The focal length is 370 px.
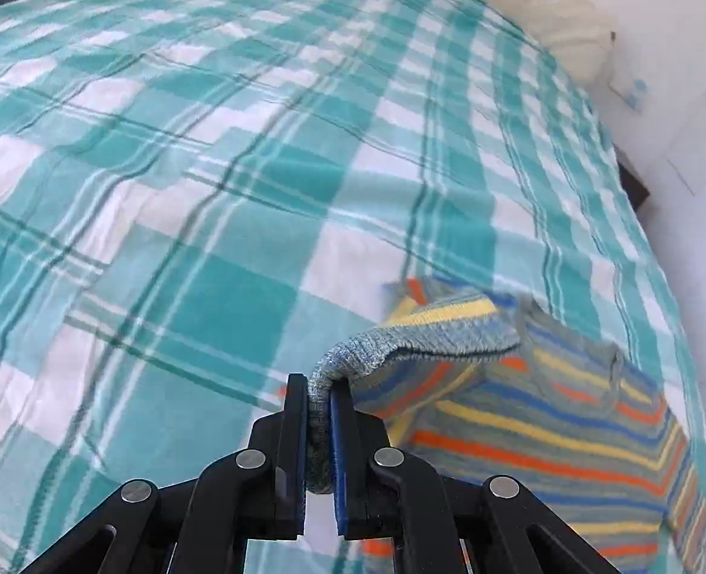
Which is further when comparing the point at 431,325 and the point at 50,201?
the point at 50,201

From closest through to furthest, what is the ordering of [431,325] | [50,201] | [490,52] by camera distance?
[431,325]
[50,201]
[490,52]

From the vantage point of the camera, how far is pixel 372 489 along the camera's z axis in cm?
7.3

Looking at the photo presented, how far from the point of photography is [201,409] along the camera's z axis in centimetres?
19.4

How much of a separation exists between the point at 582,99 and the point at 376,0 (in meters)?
0.878

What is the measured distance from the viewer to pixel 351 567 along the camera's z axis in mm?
172

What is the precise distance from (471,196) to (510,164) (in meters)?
0.244

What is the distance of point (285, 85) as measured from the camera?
1.462 ft

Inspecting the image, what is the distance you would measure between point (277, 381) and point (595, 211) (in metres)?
0.697

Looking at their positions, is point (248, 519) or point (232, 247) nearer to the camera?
point (248, 519)

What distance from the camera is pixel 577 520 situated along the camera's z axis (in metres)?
0.234

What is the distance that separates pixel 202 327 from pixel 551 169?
0.729 metres

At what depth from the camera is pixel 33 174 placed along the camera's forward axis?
0.218 metres

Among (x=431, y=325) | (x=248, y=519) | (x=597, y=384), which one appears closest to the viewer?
(x=248, y=519)

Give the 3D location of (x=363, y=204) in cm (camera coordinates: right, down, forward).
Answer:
(1.0, -7.6, 33.8)

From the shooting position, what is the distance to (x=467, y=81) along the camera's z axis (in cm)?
79.0

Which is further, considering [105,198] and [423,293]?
[423,293]

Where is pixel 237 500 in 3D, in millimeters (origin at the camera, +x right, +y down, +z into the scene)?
(-22, 42, 62)

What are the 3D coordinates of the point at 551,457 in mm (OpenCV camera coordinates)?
(174, 143, 262)

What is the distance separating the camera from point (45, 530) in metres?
0.115

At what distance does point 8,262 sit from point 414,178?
39.6cm

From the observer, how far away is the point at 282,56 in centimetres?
51.7

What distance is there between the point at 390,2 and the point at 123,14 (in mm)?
763
